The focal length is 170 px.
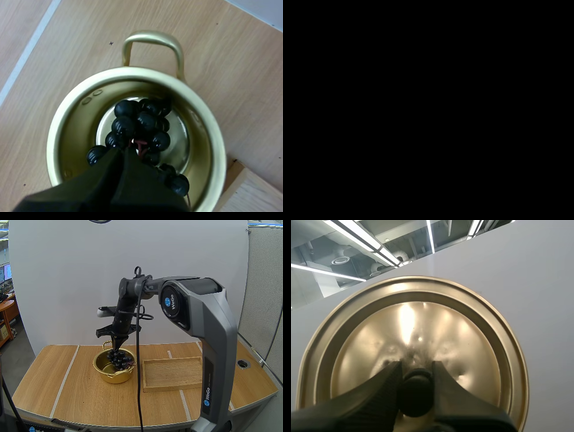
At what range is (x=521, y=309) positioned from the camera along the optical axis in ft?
1.096

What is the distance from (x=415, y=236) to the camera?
1952 millimetres

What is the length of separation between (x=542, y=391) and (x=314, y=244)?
2.107m

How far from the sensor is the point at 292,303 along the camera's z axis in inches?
69.18

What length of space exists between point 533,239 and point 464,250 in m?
0.149

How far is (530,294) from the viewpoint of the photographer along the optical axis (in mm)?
338

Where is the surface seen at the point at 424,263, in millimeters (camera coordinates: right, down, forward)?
(-21, -127, 360)

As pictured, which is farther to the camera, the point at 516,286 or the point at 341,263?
the point at 341,263

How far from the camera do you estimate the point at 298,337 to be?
0.343 metres

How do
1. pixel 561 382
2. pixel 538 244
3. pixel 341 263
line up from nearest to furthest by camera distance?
1. pixel 561 382
2. pixel 538 244
3. pixel 341 263

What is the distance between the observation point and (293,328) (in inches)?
13.73

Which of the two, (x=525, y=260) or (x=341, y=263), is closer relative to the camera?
(x=525, y=260)

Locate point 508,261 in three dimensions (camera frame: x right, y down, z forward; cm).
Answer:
(15.2, -12.8, 35.3)

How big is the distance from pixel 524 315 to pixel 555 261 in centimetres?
13.1

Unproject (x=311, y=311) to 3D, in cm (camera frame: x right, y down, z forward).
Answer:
(-25.4, -2.5, 35.3)

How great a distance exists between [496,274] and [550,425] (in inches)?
11.15

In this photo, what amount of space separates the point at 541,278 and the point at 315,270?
2084 millimetres

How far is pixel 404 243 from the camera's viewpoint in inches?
75.29

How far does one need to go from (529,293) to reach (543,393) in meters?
0.186

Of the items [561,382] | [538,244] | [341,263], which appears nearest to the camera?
[561,382]

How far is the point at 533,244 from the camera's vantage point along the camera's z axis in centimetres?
35.8

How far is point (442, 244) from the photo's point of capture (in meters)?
2.118

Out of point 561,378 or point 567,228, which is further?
point 567,228
